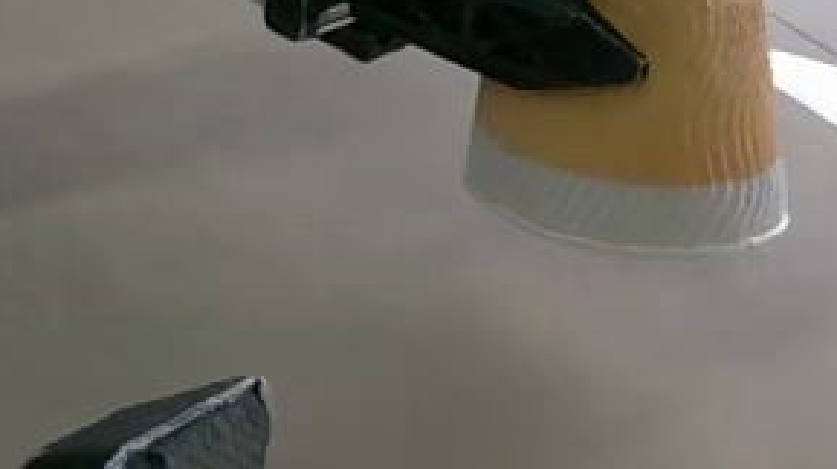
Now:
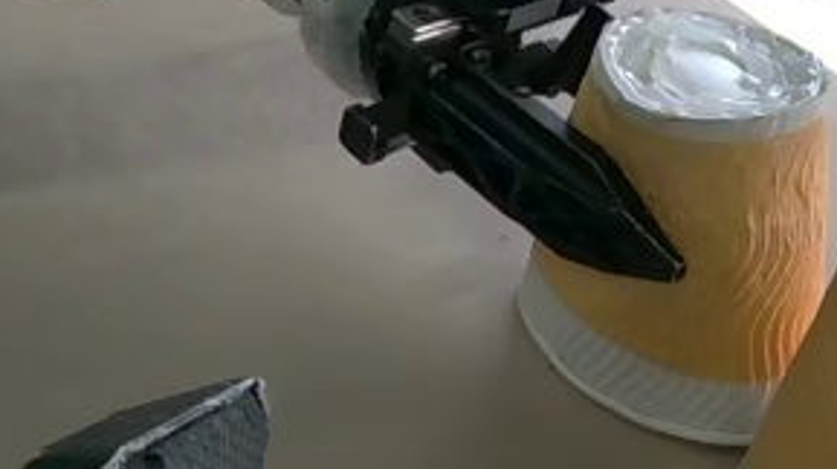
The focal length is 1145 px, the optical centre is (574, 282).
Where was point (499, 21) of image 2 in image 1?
moved
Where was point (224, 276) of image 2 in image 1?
hidden
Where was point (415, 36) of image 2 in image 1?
moved
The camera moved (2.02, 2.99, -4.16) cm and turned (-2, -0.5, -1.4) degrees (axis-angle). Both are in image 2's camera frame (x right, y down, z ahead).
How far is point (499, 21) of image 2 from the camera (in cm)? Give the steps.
Match in image 1: it moved, so can't triangulate
Estimated depth ~ 26.5 cm
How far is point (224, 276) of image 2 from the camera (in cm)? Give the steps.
Match in image 1: hidden, so can't triangulate
Estimated depth ~ 31.1 cm
